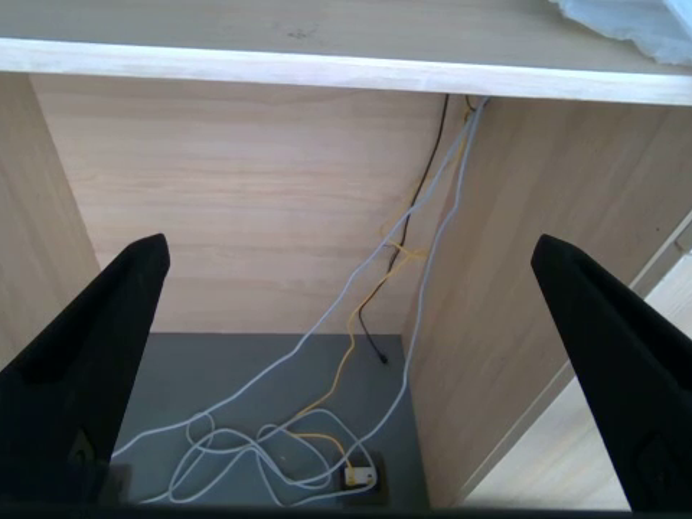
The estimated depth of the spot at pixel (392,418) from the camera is 1.15 meters.
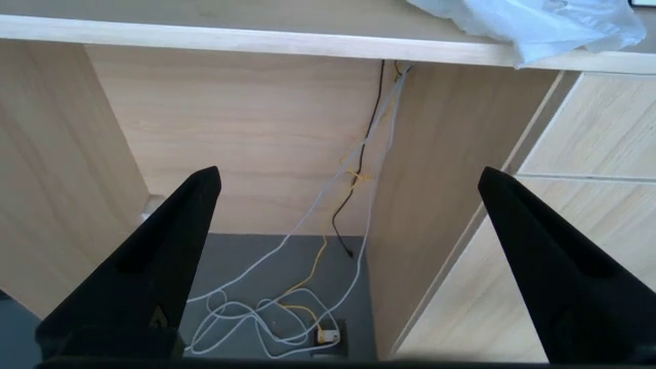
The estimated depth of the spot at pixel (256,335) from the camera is 1.05 meters.
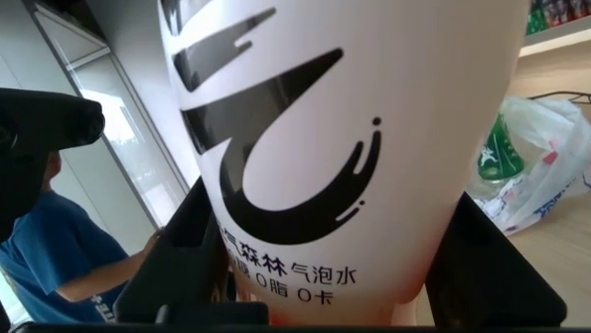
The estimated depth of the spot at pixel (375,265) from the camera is 0.07 meters.
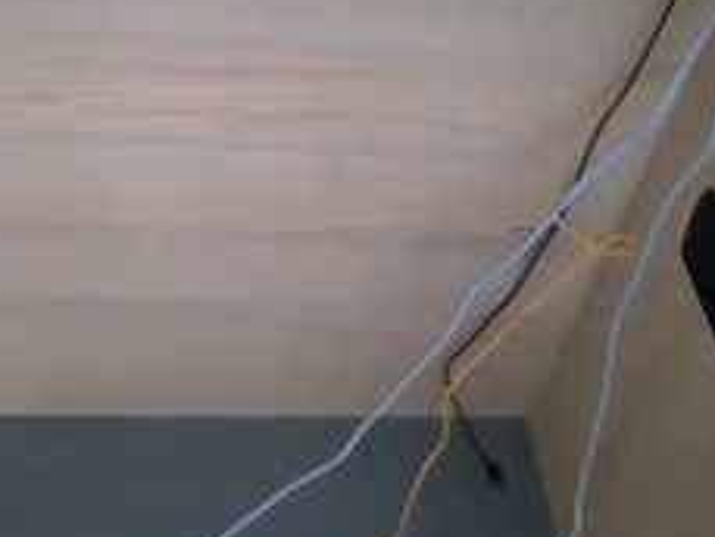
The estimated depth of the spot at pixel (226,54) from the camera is 0.88 meters.
